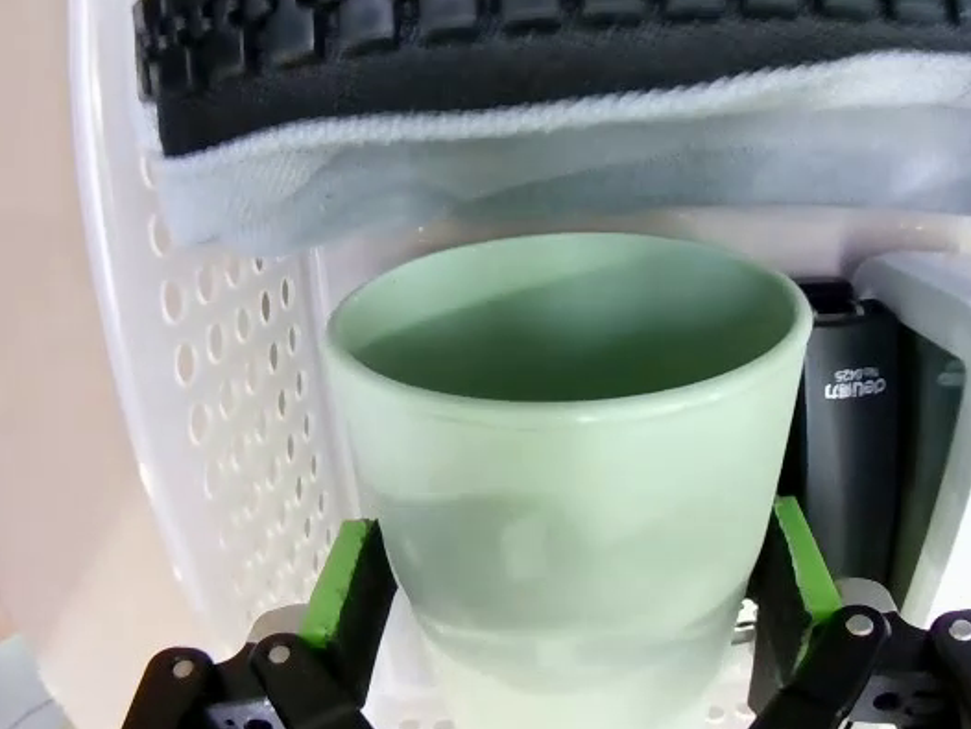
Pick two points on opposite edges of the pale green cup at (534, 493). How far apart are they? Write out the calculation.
Actual size ~ 6.6 cm
Edges: (366, 493), (774, 493)
Size in pixels = 774 - 366 = 408 px
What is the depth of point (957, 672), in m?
0.075
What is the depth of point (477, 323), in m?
0.131
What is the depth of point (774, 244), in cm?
16.9
